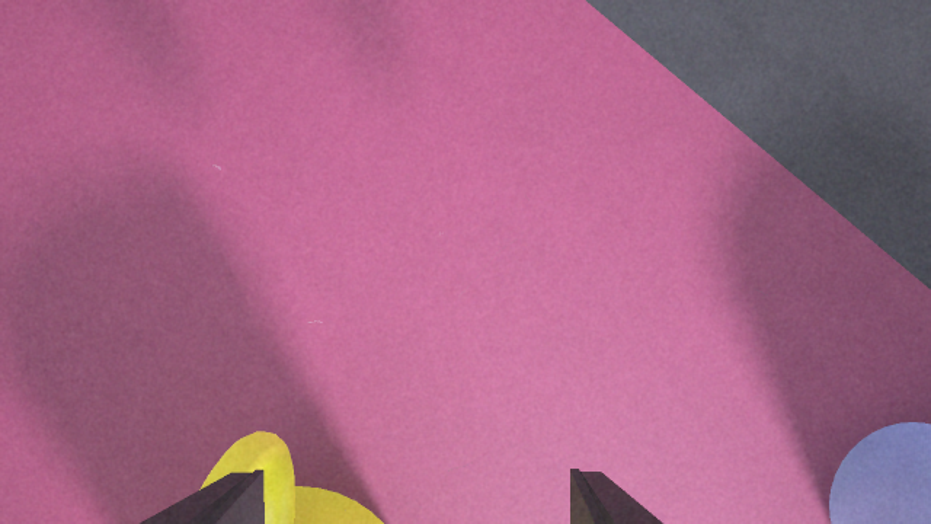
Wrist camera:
What's the remaining forward stroke to point (765,157)? -> 99 millimetres.
What's the remaining forward stroke to point (172,82)? -> 90 millimetres.
What's the remaining forward stroke to point (505,517)? -> 99 millimetres.
Point (505,517) - up or down from the tool axis in the wrist image? -> Down.
how far left-right is point (172,82) relative to the hand -> Left by 91 millimetres.
how far left or right do the fingers have to go to be in line with point (765,157) -> Right by 116 millimetres.
